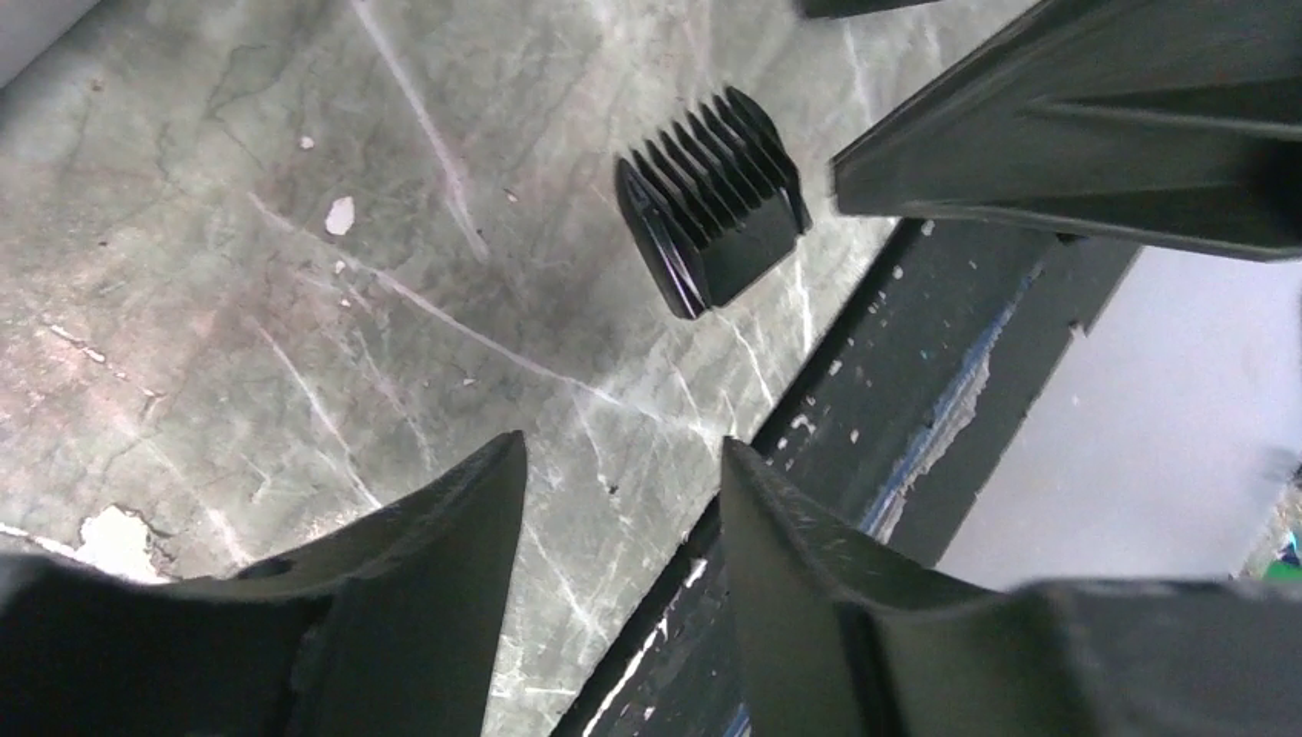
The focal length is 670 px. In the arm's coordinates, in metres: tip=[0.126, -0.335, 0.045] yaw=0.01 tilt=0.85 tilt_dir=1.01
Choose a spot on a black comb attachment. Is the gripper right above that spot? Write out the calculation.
Black comb attachment: at (707, 183)
Where the gripper would land: (561, 415)
Error right in the image ≈ 0.038 m
Error up in the image ≈ 0.061 m
Image right, in the arm's axes = (cos(yaw), sin(yaw)) = (cos(0.01), sin(0.01)) = (1.000, 0.010)
Image up, in the arm's axes = (-sin(yaw), cos(yaw)) = (-0.010, 1.000)
Move = error right × image right + error up × image up = 0.038 × (1.000, 0.010) + 0.061 × (-0.010, 1.000) = (0.037, 0.061) m
Goal = tip + move = (0.126, -0.335) + (0.037, 0.061) = (0.163, -0.274) m
Distance to move = √(0.037² + 0.061²) = 0.071 m
Lined up (within 0.02 m)? 0.071 ≥ 0.02, so no
